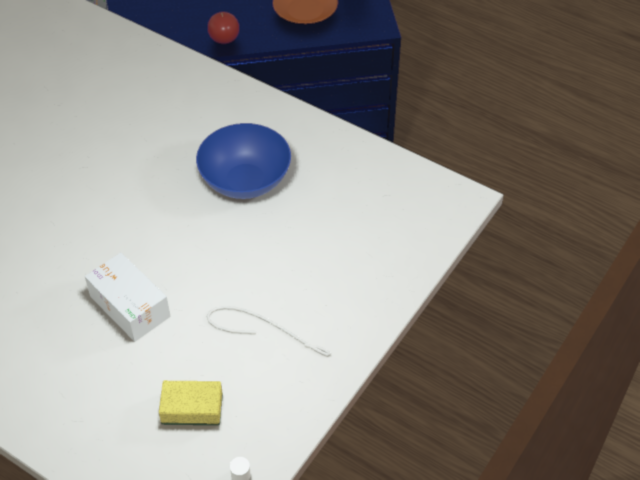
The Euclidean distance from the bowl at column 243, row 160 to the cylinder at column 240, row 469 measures 64 cm.
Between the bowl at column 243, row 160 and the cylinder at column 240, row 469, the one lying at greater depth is the bowl.
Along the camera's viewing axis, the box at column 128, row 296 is 169 cm out.
